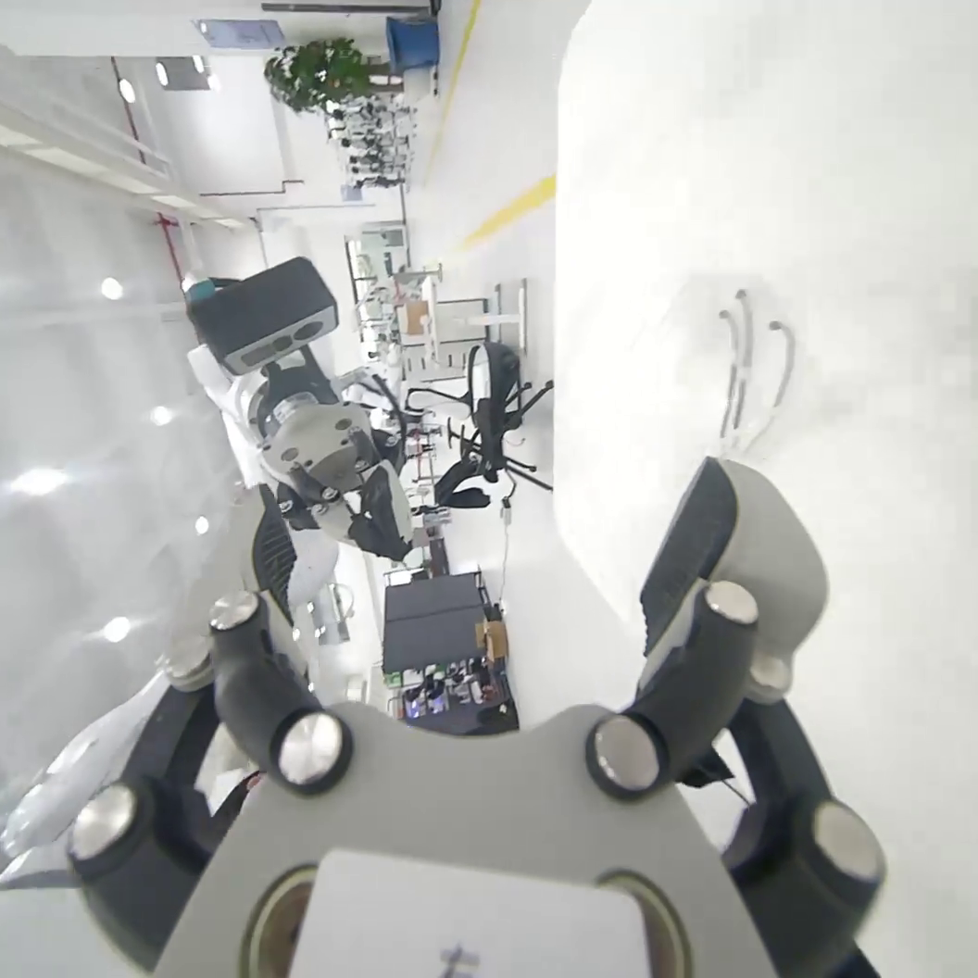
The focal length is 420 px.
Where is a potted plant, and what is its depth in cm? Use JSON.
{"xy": [307, 76], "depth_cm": 437.7}
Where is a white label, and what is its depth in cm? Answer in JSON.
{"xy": [382, 915], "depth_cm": 4.5}
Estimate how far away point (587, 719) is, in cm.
6.1
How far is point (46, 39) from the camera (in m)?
3.696
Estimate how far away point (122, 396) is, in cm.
477.4
